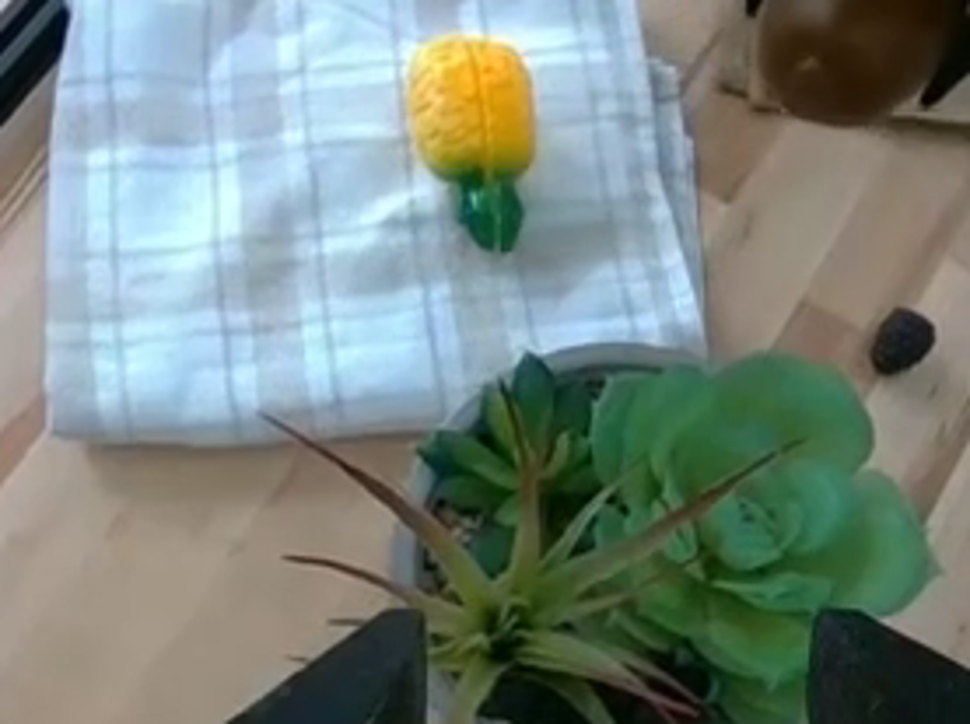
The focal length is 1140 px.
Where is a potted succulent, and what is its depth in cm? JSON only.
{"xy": [642, 508], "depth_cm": 28.1}
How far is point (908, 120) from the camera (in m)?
0.496
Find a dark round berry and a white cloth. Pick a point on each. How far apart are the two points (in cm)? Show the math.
Dark round berry: at (905, 334), depth ≈ 45.0 cm
White cloth: at (274, 285), depth ≈ 43.4 cm
Difference in the image plane ≈ 24.7 cm
Depth difference = 45.0 - 43.4 = 1.6 cm
Straight-line distance = √(difference in the image plane² + depth difference²) = √(24.7² + 1.6²) = 24.8 cm
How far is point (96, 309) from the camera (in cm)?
42.2
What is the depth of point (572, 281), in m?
0.442
